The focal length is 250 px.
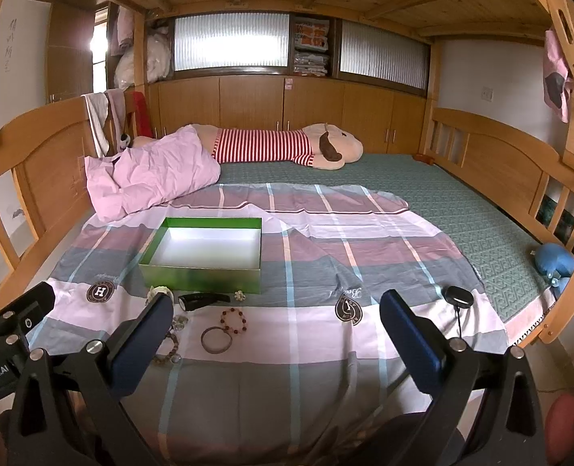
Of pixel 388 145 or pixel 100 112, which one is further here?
pixel 388 145

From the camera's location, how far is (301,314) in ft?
1.604

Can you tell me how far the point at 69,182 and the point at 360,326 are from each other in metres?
0.974

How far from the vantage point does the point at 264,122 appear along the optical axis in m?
1.389

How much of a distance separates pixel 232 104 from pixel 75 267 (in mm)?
1202

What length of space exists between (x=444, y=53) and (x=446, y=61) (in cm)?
6.8

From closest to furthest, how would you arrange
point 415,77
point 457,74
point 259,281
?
point 259,281
point 457,74
point 415,77

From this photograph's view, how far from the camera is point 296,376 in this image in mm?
374

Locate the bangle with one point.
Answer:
(217, 340)

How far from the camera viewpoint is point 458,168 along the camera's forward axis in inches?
49.68

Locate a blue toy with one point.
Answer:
(555, 264)

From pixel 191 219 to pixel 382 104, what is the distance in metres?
1.440

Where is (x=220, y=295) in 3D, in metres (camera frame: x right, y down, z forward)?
(-0.139, 0.135, 0.502)

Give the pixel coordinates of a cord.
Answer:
(459, 322)

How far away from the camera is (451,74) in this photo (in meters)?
1.131

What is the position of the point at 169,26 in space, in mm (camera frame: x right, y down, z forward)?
(-709, -1256, 985)

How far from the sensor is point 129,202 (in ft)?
2.390

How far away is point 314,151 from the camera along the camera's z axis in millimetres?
1236

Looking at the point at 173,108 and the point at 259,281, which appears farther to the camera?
the point at 173,108

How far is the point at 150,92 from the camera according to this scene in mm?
1146
